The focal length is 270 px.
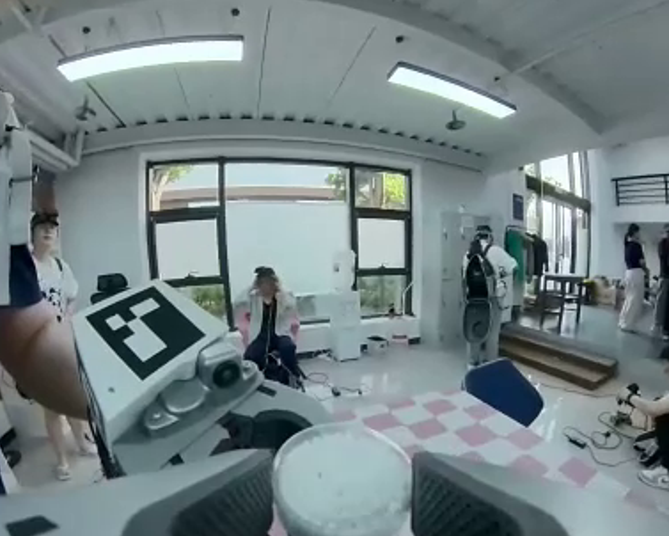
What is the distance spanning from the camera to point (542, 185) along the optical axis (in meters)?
4.330

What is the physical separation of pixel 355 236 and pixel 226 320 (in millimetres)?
2072

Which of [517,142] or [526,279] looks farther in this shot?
[526,279]

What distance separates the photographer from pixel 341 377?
8.772ft

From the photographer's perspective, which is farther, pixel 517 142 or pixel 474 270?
pixel 517 142

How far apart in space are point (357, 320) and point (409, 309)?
3.669ft

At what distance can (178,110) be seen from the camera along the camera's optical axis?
257.5 cm

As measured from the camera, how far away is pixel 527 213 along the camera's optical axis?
4167 millimetres

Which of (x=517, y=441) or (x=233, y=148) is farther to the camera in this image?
(x=233, y=148)

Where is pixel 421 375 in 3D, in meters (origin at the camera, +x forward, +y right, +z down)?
(2.595, 0.931, 1.119)

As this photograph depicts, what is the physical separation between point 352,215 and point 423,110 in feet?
5.198

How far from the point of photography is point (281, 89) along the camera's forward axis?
247.9cm

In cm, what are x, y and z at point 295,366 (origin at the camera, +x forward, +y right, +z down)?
(225.8, -35.6, 86.8)

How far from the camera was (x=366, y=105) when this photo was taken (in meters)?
2.832

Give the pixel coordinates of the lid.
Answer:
(339, 488)

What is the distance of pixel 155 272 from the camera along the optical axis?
302.3cm

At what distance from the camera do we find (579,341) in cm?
244.5

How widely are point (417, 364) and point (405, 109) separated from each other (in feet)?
9.605
